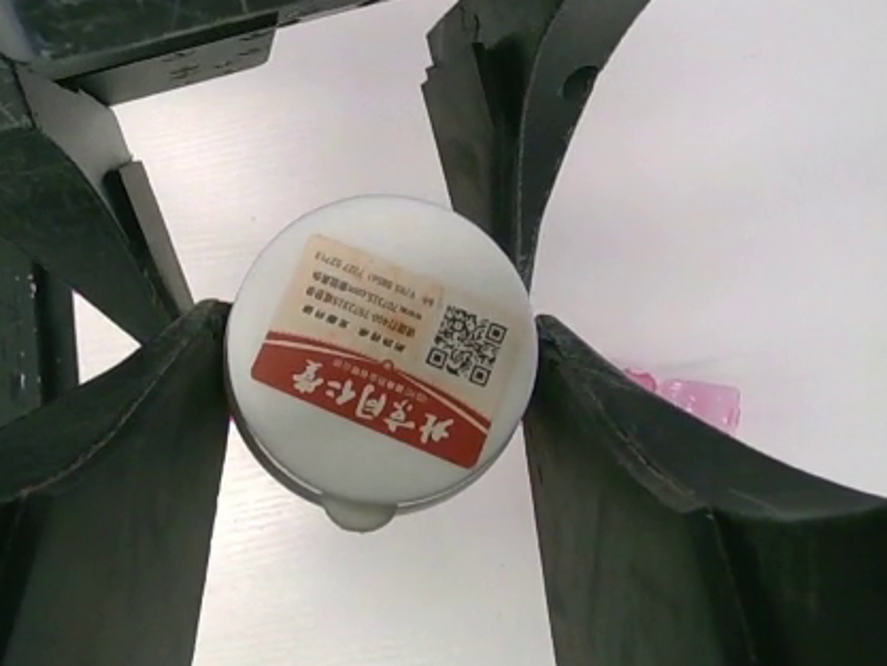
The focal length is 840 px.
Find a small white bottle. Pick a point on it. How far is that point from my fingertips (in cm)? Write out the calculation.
Where the fingertips would meet: pixel (376, 329), depth ≈ 14.9 cm
Small white bottle: pixel (381, 324), depth ≈ 10.6 cm
Ahead = object depth - fingertip depth = 10.6 - 14.9 = -4.3 cm
Right of the fingertips ≈ 0.1 cm
Down from the fingertips ≈ -0.6 cm
Straight-line distance = √(ahead² + right² + down²) = √((-4.3)² + 0.1² + (-0.6)²) = 4.3 cm
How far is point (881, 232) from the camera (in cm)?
46.7
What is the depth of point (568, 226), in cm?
46.1
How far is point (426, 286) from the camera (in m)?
0.11
